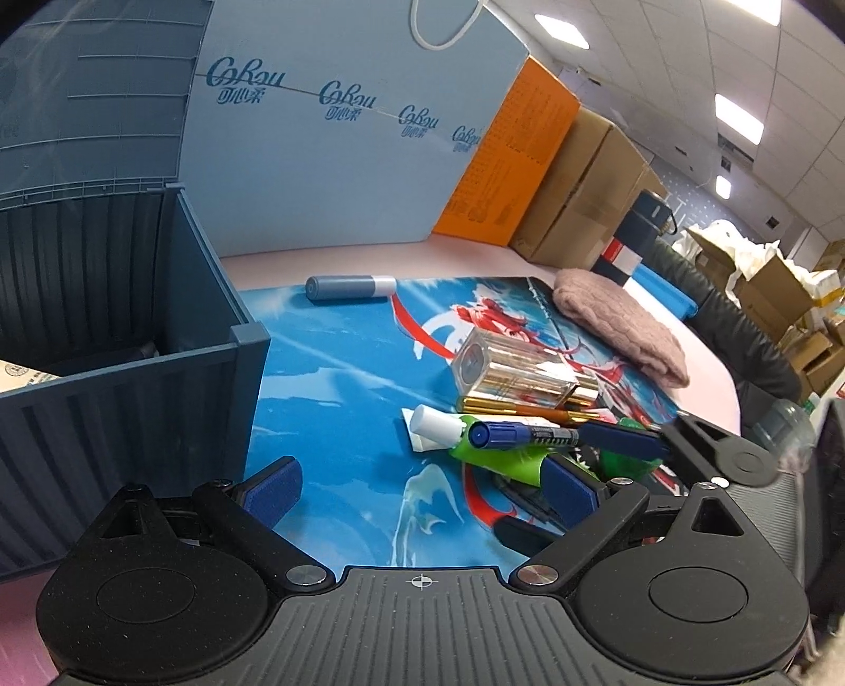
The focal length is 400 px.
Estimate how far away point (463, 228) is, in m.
0.544
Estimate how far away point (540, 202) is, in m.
0.586
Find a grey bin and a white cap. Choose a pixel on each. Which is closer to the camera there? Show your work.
Grey bin: pixel (119, 298), depth ≈ 14.5 cm
White cap: pixel (441, 427), depth ≈ 20.2 cm
Comparison: 14.5 < 20.2
Answer: grey bin
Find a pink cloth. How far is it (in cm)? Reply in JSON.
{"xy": [588, 298], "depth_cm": 49.0}
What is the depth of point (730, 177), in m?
3.733
